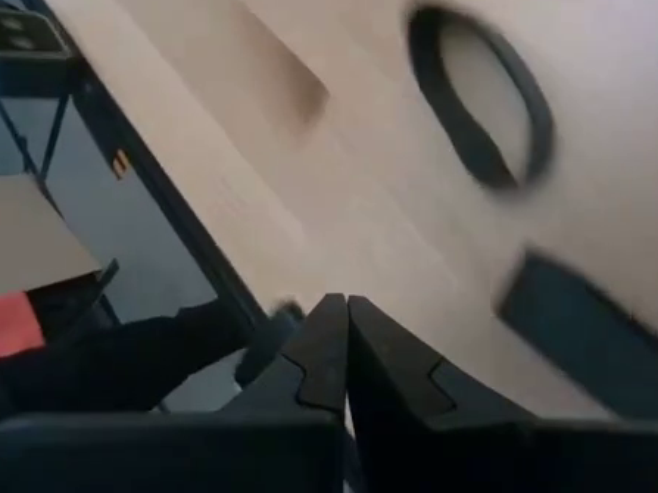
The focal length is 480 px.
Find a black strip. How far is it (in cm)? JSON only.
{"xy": [473, 144], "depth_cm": 13.9}
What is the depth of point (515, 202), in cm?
13.4
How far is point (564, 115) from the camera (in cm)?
12.3
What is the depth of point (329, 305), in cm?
9.8
